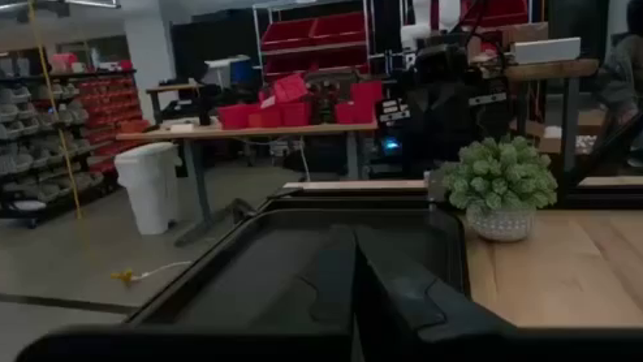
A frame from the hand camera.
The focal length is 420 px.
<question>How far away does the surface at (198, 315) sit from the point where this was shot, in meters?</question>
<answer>About 0.523 meters from the camera.</answer>
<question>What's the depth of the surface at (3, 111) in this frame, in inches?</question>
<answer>The surface at (3, 111) sits about 124.0 inches away.</answer>
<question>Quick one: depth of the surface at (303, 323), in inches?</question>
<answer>It's about 2.3 inches away.</answer>
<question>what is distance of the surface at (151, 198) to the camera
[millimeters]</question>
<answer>2844 millimeters or so.</answer>
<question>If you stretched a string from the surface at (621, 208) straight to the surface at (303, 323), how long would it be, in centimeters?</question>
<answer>Estimated: 82.6 centimeters.</answer>
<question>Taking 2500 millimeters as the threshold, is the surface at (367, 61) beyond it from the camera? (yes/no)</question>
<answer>yes</answer>
